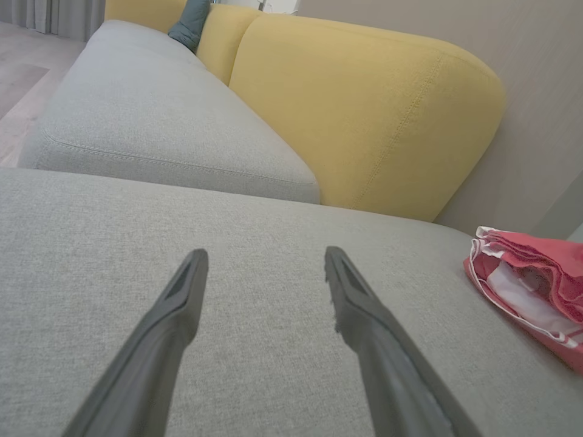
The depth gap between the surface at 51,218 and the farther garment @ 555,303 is 78 millimeters.
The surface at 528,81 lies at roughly 693 millimeters from the camera.
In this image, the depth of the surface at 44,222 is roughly 208 millimeters.
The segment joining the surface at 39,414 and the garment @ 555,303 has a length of 407 millimeters.
